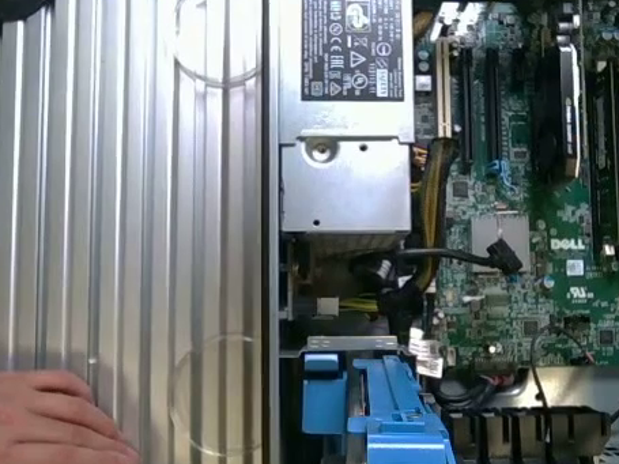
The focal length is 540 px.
Check whether the distance from the camera to the ribbed metal table @ 124,210 is below 20 cm.
No.

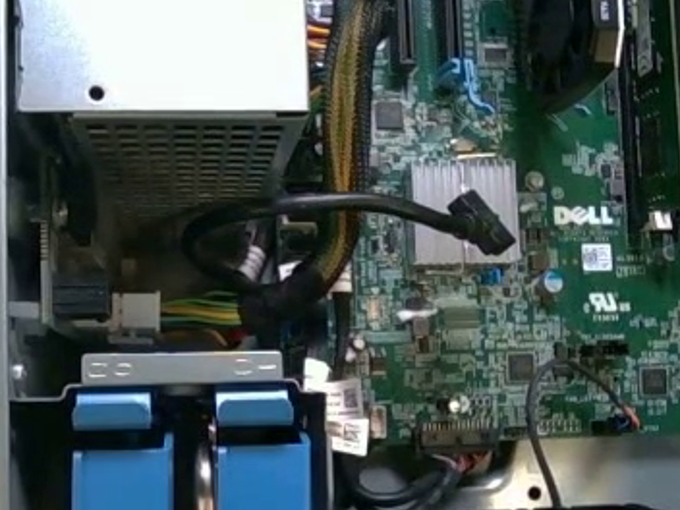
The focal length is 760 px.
Check whether the distance from the camera to the motherboard @ 594,252 is below 25 cm.
No.

